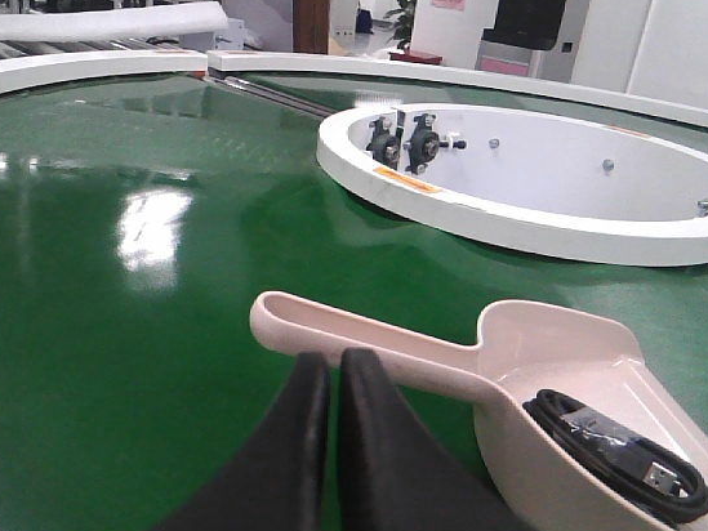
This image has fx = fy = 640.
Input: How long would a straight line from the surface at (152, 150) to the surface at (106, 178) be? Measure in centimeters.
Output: 12.1
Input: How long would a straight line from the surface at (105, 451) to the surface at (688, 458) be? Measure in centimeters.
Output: 32.3
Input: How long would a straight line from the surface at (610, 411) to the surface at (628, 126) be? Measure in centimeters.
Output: 114.5
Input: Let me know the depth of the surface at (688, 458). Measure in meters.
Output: 0.382
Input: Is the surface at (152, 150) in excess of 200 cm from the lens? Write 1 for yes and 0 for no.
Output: 0
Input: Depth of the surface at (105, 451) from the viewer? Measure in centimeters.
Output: 32.5
